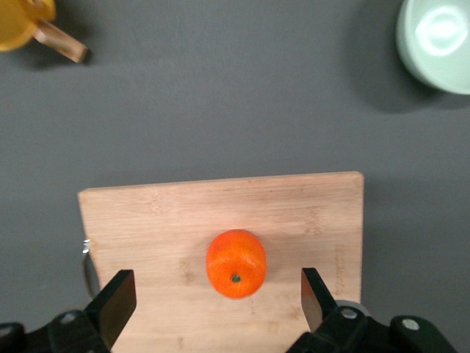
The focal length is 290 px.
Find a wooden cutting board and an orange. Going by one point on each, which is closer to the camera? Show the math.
Wooden cutting board: at (156, 229), depth ~ 34.1 cm
Orange: at (236, 259), depth ~ 28.9 cm
Compare the depths: 28.9 < 34.1
Closer to the camera: orange
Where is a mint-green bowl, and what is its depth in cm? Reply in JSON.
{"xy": [433, 27], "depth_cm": 28.7}
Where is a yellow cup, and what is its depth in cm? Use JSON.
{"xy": [20, 15], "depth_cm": 24.9}
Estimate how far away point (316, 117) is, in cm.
31.9
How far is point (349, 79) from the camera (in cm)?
30.9
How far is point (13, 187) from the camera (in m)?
0.344
